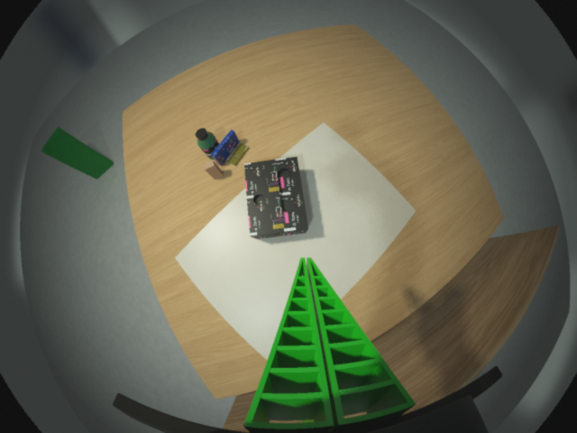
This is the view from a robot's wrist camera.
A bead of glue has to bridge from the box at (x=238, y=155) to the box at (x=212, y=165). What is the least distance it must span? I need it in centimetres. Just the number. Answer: 2.9
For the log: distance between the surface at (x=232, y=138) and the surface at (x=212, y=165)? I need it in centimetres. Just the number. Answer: 9.6
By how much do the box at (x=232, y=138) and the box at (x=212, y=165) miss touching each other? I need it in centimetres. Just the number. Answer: 1.2
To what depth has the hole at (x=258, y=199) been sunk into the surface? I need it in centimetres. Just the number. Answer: 1.0
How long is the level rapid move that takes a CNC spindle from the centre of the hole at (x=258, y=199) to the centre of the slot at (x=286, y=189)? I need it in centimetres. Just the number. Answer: 6.1
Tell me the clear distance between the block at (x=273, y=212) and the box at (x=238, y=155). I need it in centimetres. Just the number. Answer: 5.2
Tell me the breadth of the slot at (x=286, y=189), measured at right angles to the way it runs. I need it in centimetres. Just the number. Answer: 2.9
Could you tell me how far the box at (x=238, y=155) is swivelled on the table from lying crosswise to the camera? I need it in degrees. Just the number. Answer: 59
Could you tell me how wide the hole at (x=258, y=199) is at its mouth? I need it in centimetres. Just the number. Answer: 2.4
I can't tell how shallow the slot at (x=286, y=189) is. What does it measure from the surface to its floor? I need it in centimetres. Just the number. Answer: 1.1
